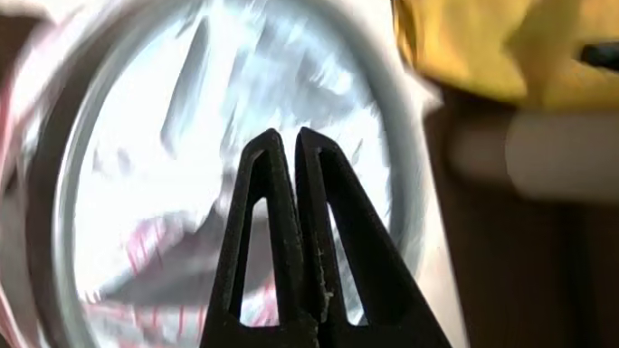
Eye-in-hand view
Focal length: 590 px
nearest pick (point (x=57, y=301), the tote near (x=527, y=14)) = point (x=57, y=301)
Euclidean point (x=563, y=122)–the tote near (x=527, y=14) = 155 mm
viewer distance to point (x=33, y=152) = 229 mm
